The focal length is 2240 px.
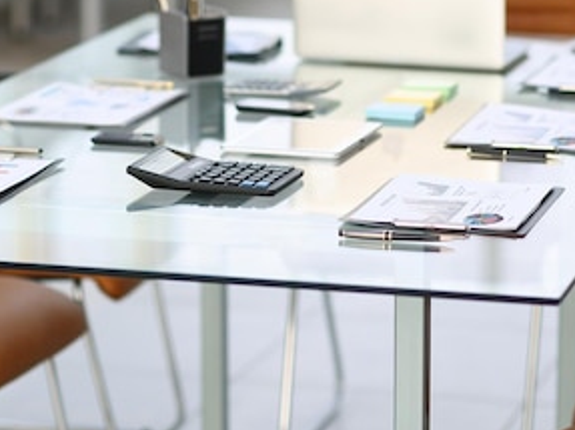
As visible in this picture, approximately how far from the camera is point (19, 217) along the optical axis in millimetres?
3311

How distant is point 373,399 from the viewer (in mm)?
4988

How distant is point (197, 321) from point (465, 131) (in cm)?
185

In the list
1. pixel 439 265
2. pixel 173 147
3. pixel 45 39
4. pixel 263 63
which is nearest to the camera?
pixel 439 265

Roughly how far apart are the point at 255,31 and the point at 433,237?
178cm

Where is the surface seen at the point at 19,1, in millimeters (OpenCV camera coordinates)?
(-1143, -913, 9518)

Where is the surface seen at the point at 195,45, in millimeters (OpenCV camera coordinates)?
(-180, -333, 4378)

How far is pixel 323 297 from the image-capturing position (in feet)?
16.4

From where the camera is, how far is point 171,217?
10.8 ft

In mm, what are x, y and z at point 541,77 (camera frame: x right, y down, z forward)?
(493, -268, 4332)

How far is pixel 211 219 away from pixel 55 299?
0.88 metres

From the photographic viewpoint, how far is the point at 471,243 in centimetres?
315

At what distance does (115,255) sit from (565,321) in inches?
54.6

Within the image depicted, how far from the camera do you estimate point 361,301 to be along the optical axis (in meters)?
5.75

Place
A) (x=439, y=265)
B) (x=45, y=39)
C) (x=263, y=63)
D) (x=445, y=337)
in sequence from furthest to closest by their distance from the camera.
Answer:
(x=45, y=39) > (x=445, y=337) > (x=263, y=63) > (x=439, y=265)

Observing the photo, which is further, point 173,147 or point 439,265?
point 173,147

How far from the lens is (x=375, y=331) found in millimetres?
5490

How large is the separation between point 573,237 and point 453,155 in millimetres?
566

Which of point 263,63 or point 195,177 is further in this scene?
point 263,63

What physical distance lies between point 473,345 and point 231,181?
1.99m

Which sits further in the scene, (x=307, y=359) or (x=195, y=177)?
(x=307, y=359)

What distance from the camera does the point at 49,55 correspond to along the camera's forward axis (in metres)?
9.16

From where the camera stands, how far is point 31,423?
189 inches
